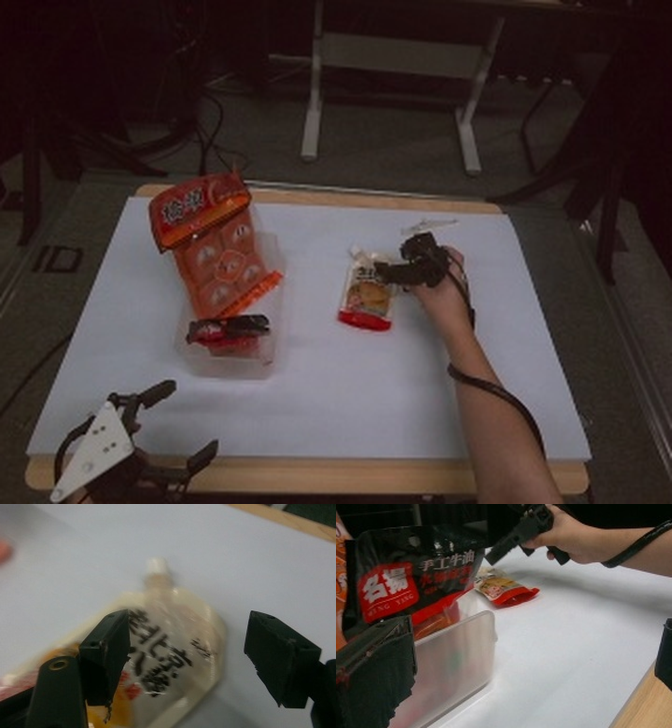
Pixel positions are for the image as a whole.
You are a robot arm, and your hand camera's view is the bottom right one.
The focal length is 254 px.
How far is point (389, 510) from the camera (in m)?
1.867
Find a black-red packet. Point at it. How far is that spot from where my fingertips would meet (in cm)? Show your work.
Where the fingertips would meet: at (534, 635), depth ≈ 11.4 cm
Black-red packet: at (409, 577), depth ≈ 17.3 cm
Ahead = object depth - fingertip depth = 17.3 - 11.4 = 5.9 cm
Right of the fingertips ≈ -7.9 cm
Down from the fingertips ≈ -3.5 cm
Total distance = √(ahead² + right² + down²) = √(5.9² + (-7.9)² + (-3.5)²) = 10.5 cm
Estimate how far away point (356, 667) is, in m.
0.061
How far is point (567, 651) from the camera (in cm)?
31.1
